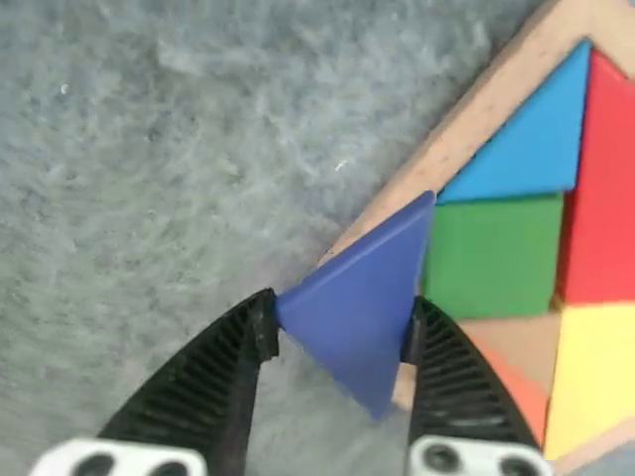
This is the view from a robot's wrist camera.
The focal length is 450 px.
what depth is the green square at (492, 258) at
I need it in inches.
Approx. 5.2 inches
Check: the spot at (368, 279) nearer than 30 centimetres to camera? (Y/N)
Y
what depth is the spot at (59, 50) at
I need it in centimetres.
Approx. 12.3 centimetres
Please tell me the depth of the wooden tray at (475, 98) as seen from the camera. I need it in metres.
Approx. 0.113 metres
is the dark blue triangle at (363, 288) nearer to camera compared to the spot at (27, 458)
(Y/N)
Y
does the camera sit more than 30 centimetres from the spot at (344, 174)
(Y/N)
N
